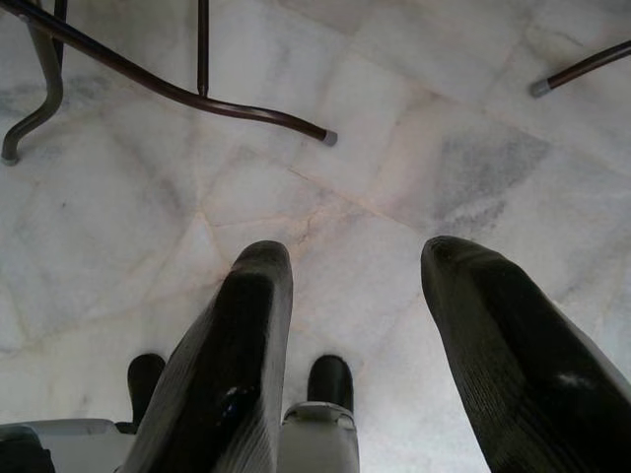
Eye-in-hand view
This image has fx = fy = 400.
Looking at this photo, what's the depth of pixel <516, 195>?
679 mm or so.

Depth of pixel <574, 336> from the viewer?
Depth: 61 mm.

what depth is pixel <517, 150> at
About 697 mm.

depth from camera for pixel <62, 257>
I'd say 733 mm.

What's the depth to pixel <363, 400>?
Pixel <363, 400> sits about 626 mm away.

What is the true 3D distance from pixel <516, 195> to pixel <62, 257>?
Around 819 mm, point to point.

